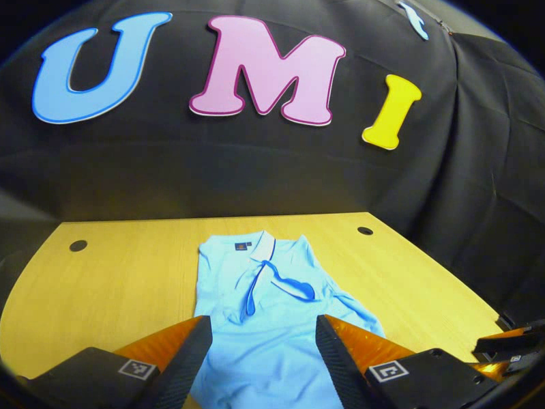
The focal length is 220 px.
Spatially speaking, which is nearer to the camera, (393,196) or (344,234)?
(344,234)

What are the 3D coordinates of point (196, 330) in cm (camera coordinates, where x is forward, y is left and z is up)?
(11.3, 4.9, -8.9)

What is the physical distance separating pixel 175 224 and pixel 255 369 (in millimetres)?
450

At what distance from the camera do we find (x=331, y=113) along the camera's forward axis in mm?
509

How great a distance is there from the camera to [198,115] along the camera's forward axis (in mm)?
419

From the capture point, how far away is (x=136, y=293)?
0.990 ft

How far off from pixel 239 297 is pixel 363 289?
9.67 inches

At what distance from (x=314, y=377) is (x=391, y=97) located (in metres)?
0.77

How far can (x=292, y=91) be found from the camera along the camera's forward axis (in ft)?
1.48

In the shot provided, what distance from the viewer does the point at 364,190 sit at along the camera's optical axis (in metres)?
0.71

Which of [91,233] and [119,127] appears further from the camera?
[91,233]

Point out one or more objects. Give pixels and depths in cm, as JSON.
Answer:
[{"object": "light blue polo shirt", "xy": [267, 313], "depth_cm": 31.0}, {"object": "wooden table", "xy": [131, 272], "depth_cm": 34.8}]

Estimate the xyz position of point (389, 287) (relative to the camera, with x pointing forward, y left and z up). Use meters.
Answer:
(0.399, -0.254, -0.197)

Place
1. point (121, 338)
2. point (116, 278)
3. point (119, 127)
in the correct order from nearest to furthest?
point (121, 338), point (116, 278), point (119, 127)

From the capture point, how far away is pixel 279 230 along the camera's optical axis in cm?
58.9

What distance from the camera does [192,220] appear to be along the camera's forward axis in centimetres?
58.5

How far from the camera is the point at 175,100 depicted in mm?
381

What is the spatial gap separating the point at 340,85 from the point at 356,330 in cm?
57.9
